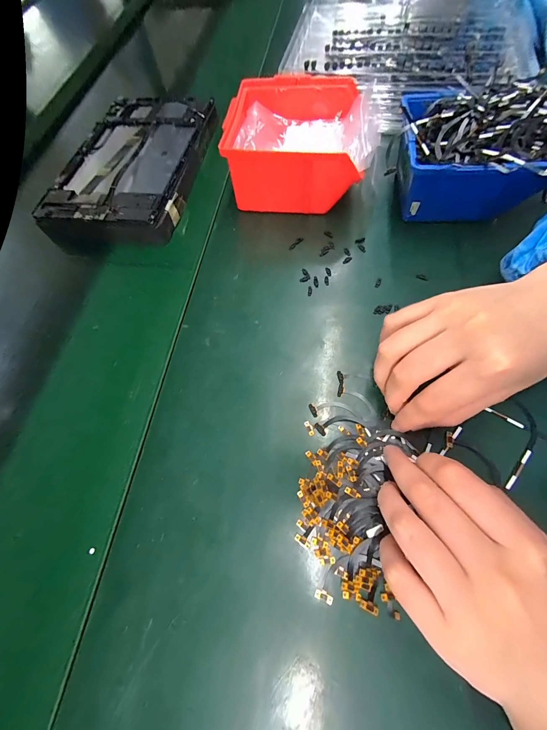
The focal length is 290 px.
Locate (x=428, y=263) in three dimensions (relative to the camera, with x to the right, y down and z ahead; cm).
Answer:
(14.8, -9.7, 27.3)

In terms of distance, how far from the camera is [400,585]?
141 mm

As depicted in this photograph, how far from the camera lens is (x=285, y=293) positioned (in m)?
0.271

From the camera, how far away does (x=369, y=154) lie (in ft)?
0.843

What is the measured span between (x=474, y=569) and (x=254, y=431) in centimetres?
14.8

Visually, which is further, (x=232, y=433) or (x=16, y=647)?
(x=16, y=647)

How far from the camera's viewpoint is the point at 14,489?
0.572 metres

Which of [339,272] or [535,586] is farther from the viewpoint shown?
[339,272]

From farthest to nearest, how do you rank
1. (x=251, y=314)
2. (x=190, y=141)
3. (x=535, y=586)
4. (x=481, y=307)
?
1. (x=190, y=141)
2. (x=251, y=314)
3. (x=481, y=307)
4. (x=535, y=586)

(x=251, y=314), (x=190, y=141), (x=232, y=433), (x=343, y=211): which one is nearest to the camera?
(x=232, y=433)

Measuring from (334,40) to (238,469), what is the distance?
0.515 meters

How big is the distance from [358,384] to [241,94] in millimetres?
332

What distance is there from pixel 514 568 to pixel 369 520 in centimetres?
7.4

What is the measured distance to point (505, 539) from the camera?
132 mm

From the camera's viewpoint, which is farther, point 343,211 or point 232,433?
point 343,211

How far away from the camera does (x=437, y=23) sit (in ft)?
1.142

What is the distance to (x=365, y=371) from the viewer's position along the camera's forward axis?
0.232 metres

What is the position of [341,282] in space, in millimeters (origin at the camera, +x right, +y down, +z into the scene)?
(65, -78, 270)

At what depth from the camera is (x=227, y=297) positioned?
0.899 feet

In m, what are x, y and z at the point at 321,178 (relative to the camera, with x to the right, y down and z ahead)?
(0.045, -0.174, 0.267)

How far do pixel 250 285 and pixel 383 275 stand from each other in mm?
126

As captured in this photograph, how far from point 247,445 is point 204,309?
0.435 ft

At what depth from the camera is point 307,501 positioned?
7.53 inches
